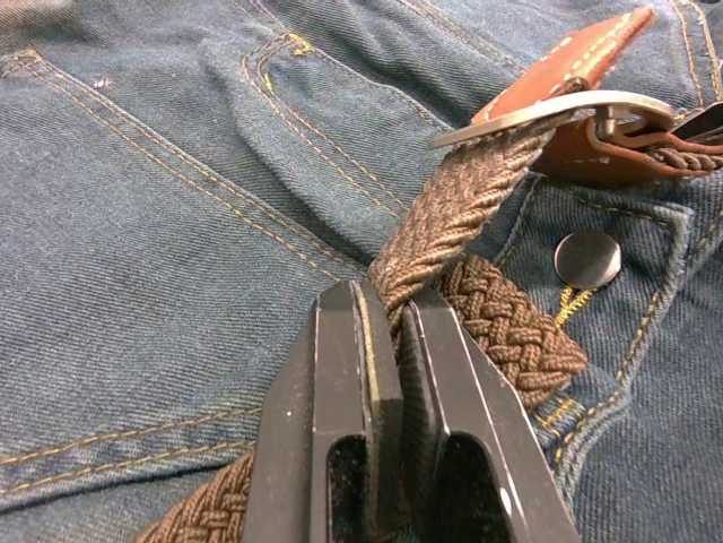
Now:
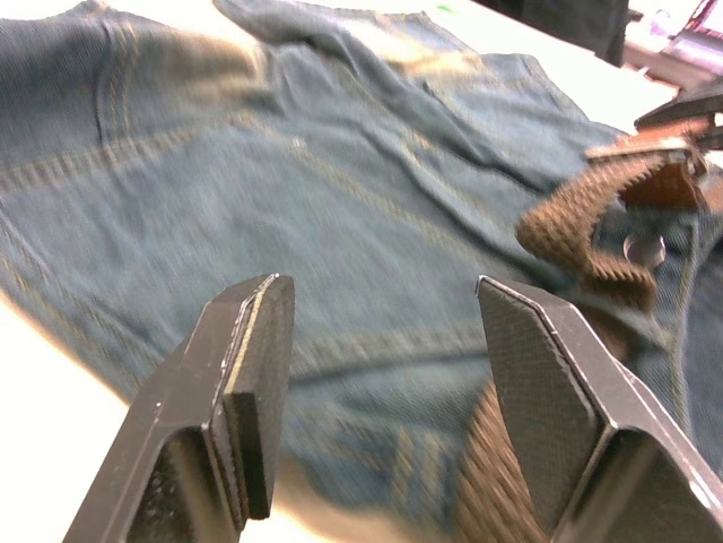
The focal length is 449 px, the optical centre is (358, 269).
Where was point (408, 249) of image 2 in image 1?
[198, 245]
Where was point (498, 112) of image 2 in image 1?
out of view
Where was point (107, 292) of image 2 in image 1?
out of view
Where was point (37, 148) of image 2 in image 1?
out of view
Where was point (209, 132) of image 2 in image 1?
out of view
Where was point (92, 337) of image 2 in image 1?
out of view
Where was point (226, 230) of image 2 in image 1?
out of view
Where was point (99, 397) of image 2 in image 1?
out of view
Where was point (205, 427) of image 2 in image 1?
on the gripper
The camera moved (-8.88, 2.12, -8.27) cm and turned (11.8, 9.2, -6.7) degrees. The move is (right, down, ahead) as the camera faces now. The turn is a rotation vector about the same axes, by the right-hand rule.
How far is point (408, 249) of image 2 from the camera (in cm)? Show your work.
Match in image 1: (198, 245)
Lens distortion: small
With the camera's turn undone = (198, 245) rotated by (-11.8, -9.2, 6.7) degrees = (108, 315)
Parallax in x = 108 - 408 = -300 px
Pixels from centre = 108 - 358 = -250 px
Depth = (focal length * move right - pixels from centre * move ahead) / parallax = (449 * (-8.88) - (-250) * (-8.27)) / (-300) = (-3987.12 - 2067.5) / (-300) = -6054.62 / (-300) = 20.2 cm
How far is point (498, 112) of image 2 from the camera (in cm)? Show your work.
Match in image 1: out of view, so can't triangulate
Estimated depth ≈ 36.3 cm
